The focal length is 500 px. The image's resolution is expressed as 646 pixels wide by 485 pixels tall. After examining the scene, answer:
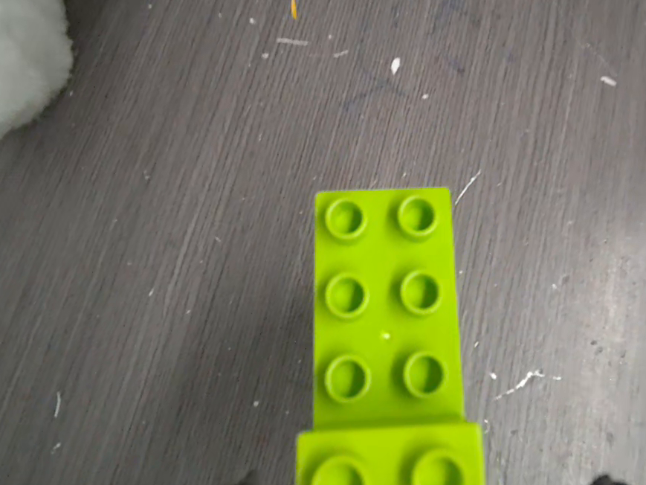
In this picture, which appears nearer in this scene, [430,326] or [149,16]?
[430,326]

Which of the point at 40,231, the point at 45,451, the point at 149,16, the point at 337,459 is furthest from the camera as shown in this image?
the point at 149,16

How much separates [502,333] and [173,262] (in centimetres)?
15.7

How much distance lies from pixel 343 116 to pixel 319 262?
162 millimetres

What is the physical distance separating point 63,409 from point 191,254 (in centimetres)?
8.0

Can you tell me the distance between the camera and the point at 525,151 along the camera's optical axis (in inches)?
9.43

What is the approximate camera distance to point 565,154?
0.776 feet

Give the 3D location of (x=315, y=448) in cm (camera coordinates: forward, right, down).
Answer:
(8.7, 0.0, 3.3)

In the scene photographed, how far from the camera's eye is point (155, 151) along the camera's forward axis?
0.27 meters

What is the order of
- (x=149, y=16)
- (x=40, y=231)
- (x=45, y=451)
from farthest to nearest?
(x=149, y=16), (x=40, y=231), (x=45, y=451)

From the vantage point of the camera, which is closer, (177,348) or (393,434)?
(393,434)

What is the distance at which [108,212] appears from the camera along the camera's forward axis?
0.856 feet

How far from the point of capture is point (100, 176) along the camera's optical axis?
0.27 metres

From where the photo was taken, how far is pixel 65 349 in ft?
0.81

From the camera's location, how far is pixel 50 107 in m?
0.28

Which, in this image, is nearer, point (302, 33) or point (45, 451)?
point (45, 451)

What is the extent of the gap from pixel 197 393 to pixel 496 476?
0.14m

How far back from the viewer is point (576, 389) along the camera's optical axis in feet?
0.69

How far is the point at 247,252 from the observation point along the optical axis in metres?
0.25

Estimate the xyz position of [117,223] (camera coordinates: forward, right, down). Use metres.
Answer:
(0.259, -0.094, -0.009)

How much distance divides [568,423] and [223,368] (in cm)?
15.6

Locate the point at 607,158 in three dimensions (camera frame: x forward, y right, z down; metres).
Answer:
(0.233, 0.146, -0.040)

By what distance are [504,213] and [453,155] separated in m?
0.04
